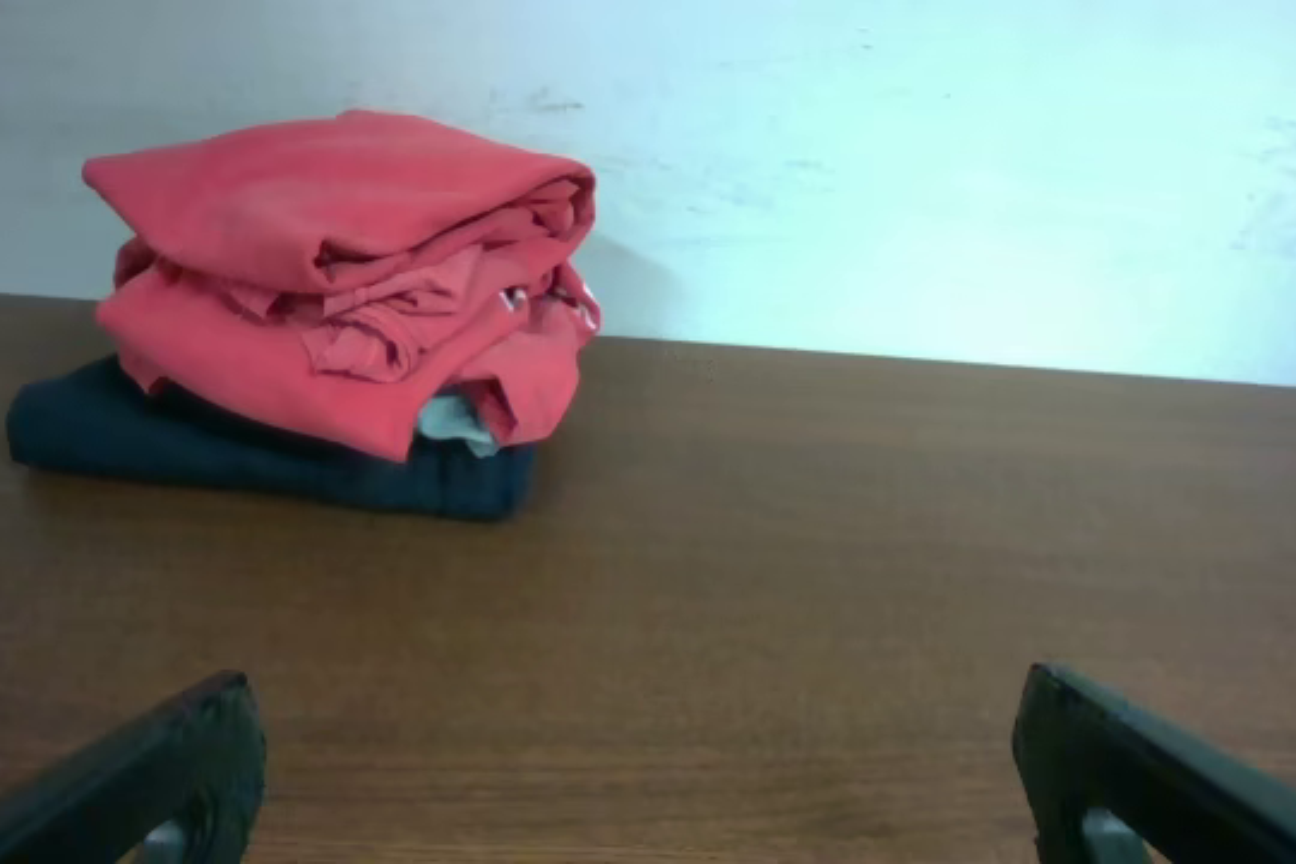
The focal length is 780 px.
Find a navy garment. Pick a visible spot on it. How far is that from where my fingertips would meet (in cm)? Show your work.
Where the fingertips would meet: at (635, 708), depth ≈ 9.5 cm
Navy garment: at (260, 445), depth ≈ 39.0 cm
Ahead = object depth − fingertip depth = 39.0 − 9.5 = 29.5 cm
Right of the fingertips ≈ -19.2 cm
Down from the fingertips ≈ -2.8 cm
Distance = √(ahead² + right² + down²) = √(29.5² + (-19.2)² + (-2.8)²) = 35.3 cm
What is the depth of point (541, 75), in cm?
53.2
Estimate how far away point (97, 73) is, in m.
0.52
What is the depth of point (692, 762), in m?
0.29
